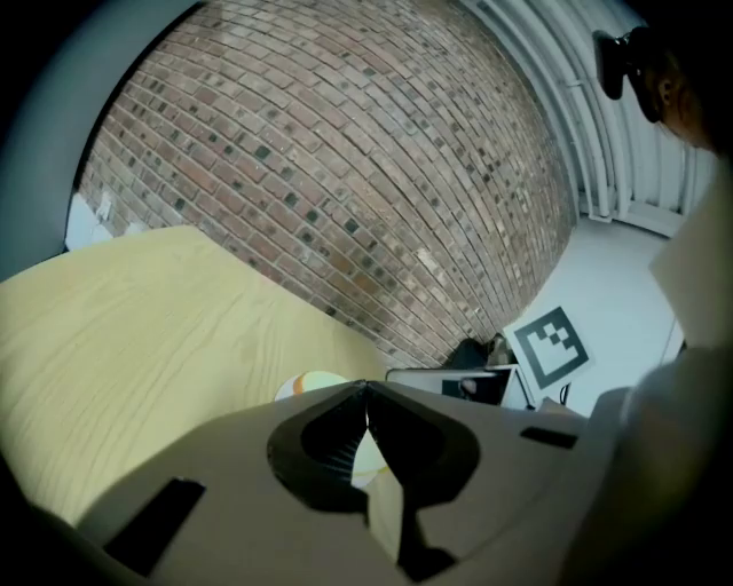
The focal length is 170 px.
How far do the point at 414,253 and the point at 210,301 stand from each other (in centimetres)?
67.4

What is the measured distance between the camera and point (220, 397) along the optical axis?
0.423 feet

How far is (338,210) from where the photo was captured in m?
0.562

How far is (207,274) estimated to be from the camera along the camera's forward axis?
0.248m

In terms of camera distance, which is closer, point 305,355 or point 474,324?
point 305,355

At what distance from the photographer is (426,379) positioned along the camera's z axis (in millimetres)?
160

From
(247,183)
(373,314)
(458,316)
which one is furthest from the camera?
(458,316)

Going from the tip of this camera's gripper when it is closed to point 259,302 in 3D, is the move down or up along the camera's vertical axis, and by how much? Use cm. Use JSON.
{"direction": "up", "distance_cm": 3.6}

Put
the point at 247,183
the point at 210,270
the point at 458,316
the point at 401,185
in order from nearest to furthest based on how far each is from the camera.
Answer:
the point at 210,270
the point at 247,183
the point at 401,185
the point at 458,316

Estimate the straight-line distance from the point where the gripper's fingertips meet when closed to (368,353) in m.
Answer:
0.386

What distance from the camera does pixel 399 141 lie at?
50.6 cm

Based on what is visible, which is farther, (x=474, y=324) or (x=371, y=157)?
(x=474, y=324)

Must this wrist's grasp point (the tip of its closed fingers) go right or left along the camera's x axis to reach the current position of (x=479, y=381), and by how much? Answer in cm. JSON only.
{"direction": "right", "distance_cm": 9.5}

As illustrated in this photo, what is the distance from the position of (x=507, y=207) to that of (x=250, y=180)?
116.8cm

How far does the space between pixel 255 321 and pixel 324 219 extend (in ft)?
1.410

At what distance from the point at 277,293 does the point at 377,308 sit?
452mm

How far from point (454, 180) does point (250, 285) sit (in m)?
0.815

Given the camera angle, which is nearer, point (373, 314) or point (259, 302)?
point (259, 302)

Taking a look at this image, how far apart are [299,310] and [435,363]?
0.962 meters

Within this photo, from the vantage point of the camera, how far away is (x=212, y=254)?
0.299 metres

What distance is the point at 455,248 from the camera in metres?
0.732

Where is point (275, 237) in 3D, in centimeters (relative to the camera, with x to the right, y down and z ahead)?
(-31.7, -19.5, 54.4)

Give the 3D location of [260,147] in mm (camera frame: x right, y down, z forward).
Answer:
(-350, -485, 413)

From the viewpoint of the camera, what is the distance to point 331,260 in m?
0.624

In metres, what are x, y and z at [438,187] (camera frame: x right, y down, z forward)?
(0.286, -0.430, 0.604)

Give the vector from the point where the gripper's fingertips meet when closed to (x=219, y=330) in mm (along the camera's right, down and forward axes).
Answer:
(-209, -4, 81)

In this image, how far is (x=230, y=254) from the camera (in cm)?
35.8
